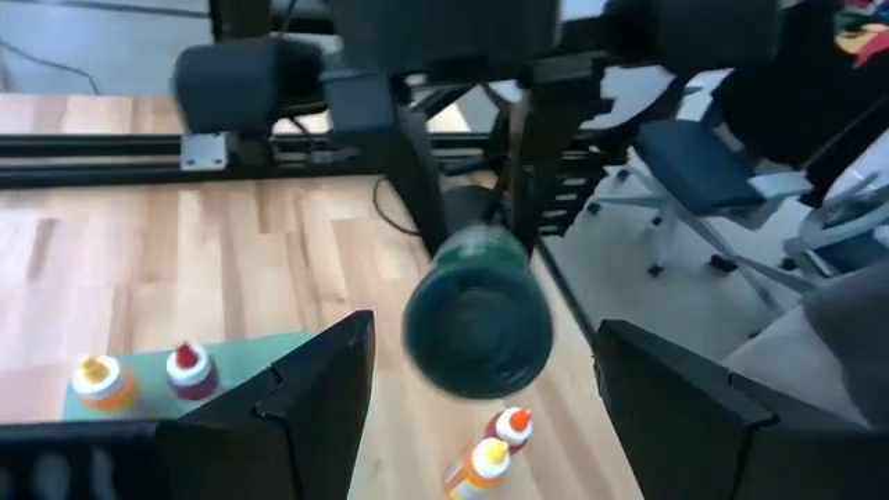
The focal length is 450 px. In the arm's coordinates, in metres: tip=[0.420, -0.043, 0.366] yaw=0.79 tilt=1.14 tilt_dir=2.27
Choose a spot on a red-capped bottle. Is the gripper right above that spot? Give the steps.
Red-capped bottle: pixel (192, 375)
Spot straight below the gripper: (490, 332)
Gap right in the picture ≈ -0.159 m
Gap up in the picture ≈ 0.108 m, after correcting for the viewing angle (in raw pixels, the point is below the landing spot)
Picture right, in the arm's axes = (cos(yaw), sin(yaw)) = (cos(0.79), sin(0.79)) = (0.704, 0.710)
Picture up, in the arm's axes = (-sin(yaw), cos(yaw)) = (-0.710, 0.704)
Move = gap right * picture right + gap up * picture up = -0.159 * (0.704, 0.710) + 0.108 * (-0.710, 0.704) = (-0.189, -0.037) m
Target = tip + move = (0.420, -0.043) + (-0.189, -0.037) = (0.231, -0.080) m
Distance to move = sqrt((-0.189)^2 + (-0.037)^2) = 0.193 m
Lined up (within 0.02 m)? 0.193 >= 0.02, so no
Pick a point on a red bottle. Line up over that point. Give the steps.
Red bottle: pixel (510, 425)
Spot straight below the gripper: (490, 332)
Gap right in the picture ≈ 0.092 m
Gap up in the picture ≈ 0.096 m, after correcting for the viewing angle (in raw pixels, the point is below the landing spot)
Picture right, in the arm's axes = (cos(yaw), sin(yaw)) = (cos(0.79), sin(0.79)) = (0.704, 0.710)
Picture up, in the arm's axes = (-sin(yaw), cos(yaw)) = (-0.710, 0.704)
Move = gap right * picture right + gap up * picture up = 0.092 * (0.704, 0.710) + 0.096 * (-0.710, 0.704) = (-0.003, 0.133) m
Target = tip + move = (0.420, -0.043) + (-0.003, 0.133) = (0.417, 0.090) m
Distance to move = sqrt((-0.003)^2 + 0.133^2) = 0.133 m
Lined up already (within 0.02 m)? 0.133 >= 0.02, so no
